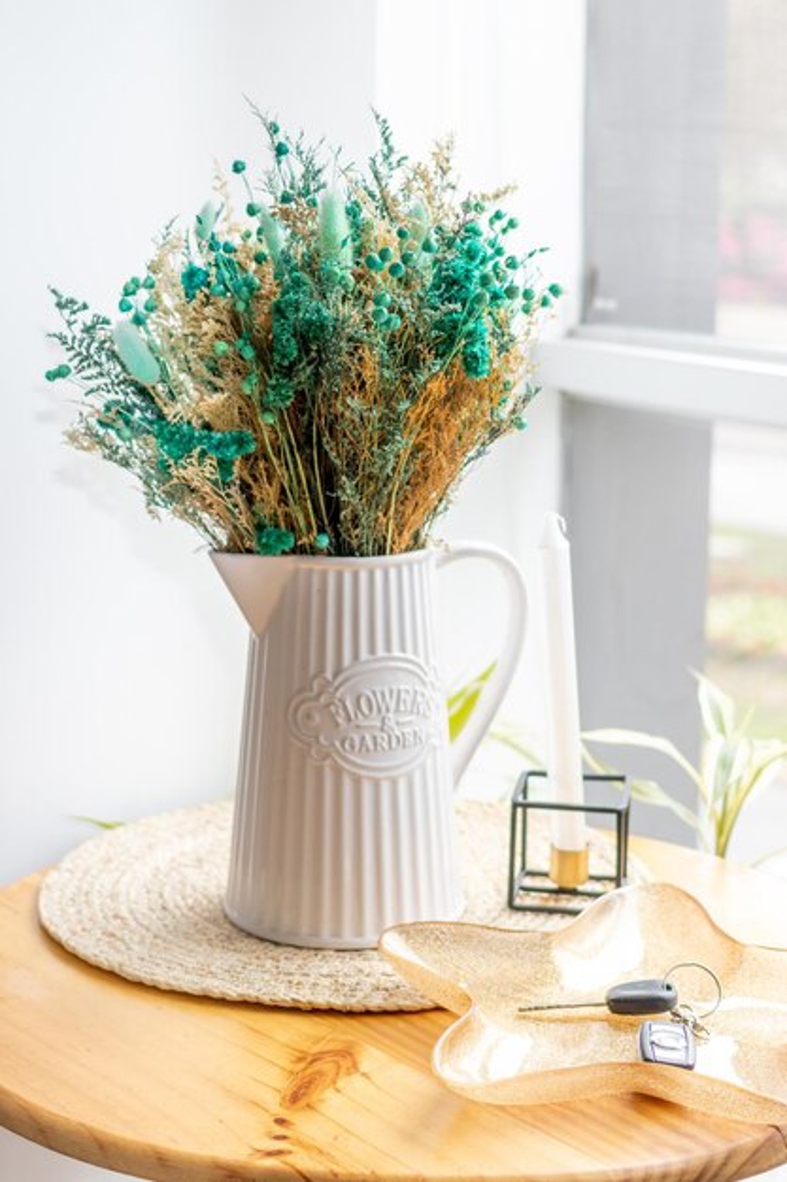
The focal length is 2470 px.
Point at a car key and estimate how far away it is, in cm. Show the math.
Position in the image: (623, 999)
Edges: (518, 1011), (676, 994)
Span in the image = sqrt((676 - 518)**2 + (1011 - 994)**2) = 159 px
Actual span ~ 8.4 cm
Depth = focal length * actual span / span in the image = 2470 * 8.4 / 159 = 130.5 cm
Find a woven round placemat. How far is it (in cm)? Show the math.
Position in the image: (193, 937)
Edges: (40, 914), (640, 875)
Span in the image = sqrt((640 - 40)**2 + (914 - 875)**2) = 601 px
Actual span ~ 35.0 cm
Depth = focal length * actual span / span in the image = 2470 * 35.0 / 601 = 143.8 cm
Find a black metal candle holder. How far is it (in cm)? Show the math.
Position in the image: (540, 877)
Edges: (523, 911), (610, 776)
Span in the image = sqrt((610 - 523)**2 + (911 - 776)**2) = 161 px
Actual span ~ 9.6 cm
Depth = focal length * actual span / span in the image = 2470 * 9.6 / 161 = 147.3 cm
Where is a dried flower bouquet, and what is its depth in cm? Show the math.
Position in the image: (312, 354)
Edges: (74, 444), (538, 252)
Span in the image = sqrt((538 - 74)**2 + (444 - 252)**2) = 502 px
Actual span ~ 27.0 cm
Depth = focal length * actual span / span in the image = 2470 * 27.0 / 502 = 132.8 cm
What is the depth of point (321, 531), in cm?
135.6
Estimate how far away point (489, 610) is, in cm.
188.8
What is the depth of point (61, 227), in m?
1.55
